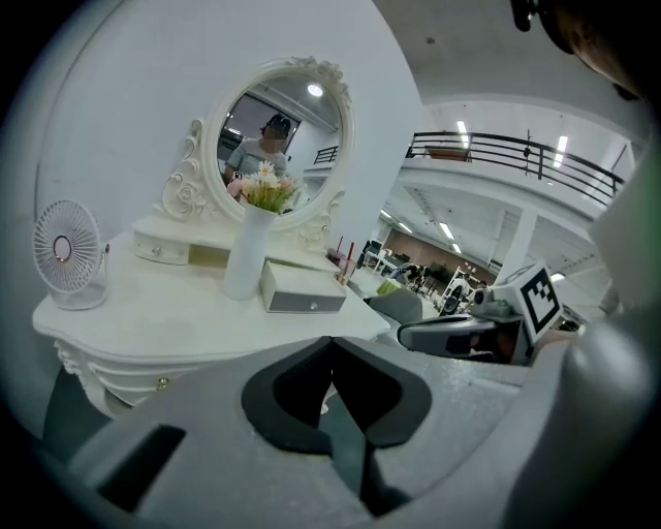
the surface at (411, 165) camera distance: 262.4 centimeters
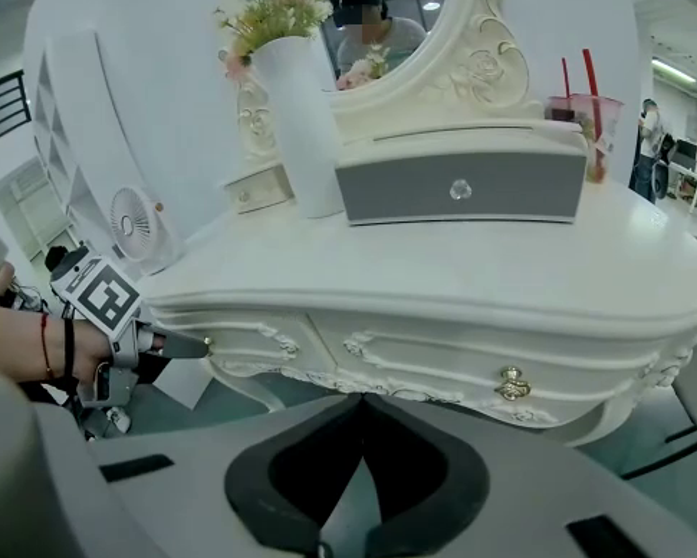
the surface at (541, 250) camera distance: 14.0 centimeters
